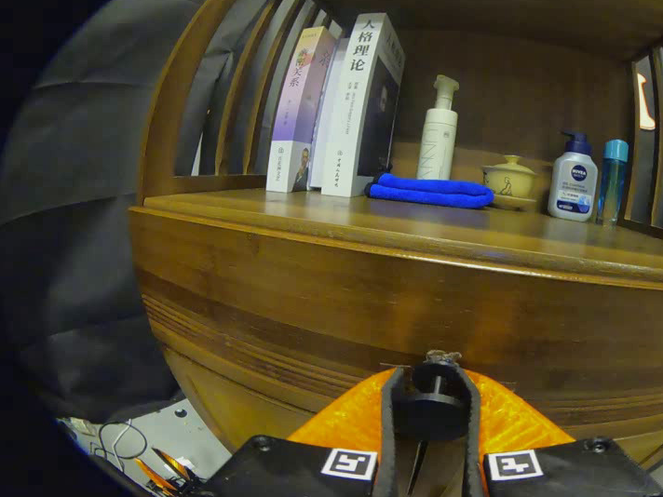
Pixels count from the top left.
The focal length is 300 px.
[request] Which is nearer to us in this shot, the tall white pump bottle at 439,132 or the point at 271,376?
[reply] the point at 271,376
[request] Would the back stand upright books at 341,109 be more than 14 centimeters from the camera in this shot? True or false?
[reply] true
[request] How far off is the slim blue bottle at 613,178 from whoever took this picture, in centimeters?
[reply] 25.8 centimeters
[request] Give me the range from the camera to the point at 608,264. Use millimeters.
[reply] 94 millimeters
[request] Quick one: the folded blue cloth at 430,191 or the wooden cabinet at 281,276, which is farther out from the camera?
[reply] the folded blue cloth
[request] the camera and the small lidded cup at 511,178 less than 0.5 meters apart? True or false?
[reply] true
